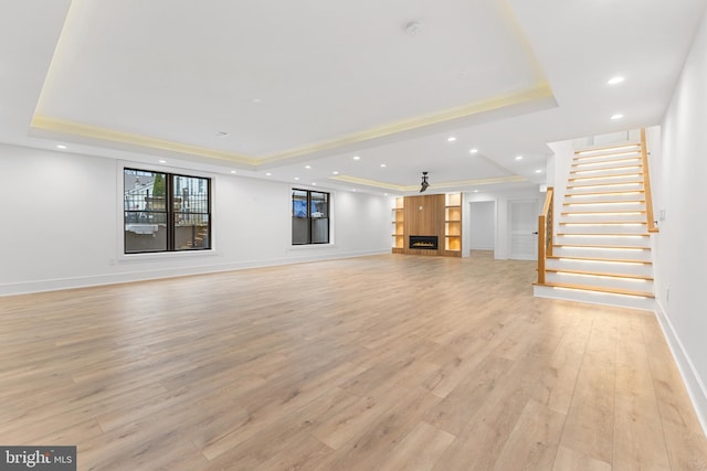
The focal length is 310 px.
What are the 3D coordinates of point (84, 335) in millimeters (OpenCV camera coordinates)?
(-2745, 1026, 3164)

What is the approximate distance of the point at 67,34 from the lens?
2.56 metres

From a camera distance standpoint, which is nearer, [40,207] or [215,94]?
[215,94]

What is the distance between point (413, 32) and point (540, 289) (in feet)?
14.0

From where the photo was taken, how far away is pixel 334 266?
8969 millimetres

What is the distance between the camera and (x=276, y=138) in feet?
18.5

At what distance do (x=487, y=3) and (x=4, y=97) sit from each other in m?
4.89

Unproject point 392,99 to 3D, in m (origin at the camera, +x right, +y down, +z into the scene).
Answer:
(0.50, -1.72, 3.92)

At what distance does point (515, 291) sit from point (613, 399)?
3524 mm

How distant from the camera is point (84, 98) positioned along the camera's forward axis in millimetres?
3850

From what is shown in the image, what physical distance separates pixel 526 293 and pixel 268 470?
4.95 meters

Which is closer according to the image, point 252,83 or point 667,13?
point 667,13

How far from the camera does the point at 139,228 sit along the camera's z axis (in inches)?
272

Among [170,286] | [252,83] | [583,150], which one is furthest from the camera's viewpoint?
[583,150]

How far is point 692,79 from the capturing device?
2373 millimetres

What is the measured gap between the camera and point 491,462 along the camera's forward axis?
1.43 metres

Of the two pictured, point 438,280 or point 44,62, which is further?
point 438,280

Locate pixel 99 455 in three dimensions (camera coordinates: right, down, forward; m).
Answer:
(-1.21, 1.05, 1.48)

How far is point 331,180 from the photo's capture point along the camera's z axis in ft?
30.7

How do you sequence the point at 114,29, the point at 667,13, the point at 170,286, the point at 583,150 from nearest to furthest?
the point at 667,13, the point at 114,29, the point at 170,286, the point at 583,150

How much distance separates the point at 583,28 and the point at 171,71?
3635 mm

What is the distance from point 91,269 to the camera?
19.7 ft

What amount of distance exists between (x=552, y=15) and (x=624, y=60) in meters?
1.10
